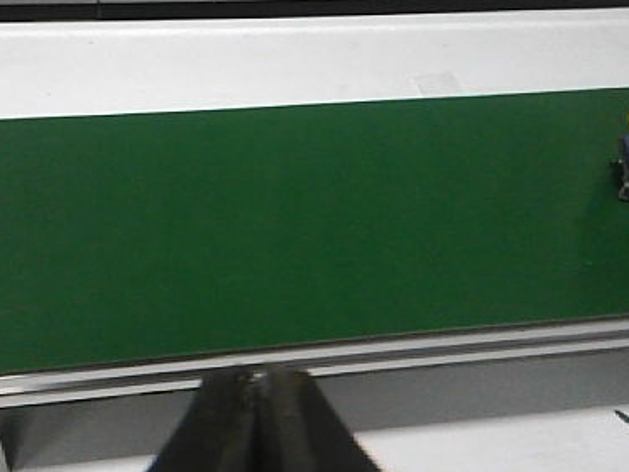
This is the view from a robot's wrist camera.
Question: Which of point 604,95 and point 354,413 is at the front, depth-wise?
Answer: point 354,413

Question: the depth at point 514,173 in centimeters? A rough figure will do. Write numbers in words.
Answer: forty-two centimetres

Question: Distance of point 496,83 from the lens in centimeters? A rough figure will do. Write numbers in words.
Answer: sixty centimetres

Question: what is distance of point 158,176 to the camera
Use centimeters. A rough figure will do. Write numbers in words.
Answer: thirty-nine centimetres

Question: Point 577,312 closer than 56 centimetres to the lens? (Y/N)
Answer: Y

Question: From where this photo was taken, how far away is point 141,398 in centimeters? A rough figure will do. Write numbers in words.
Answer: thirty-nine centimetres

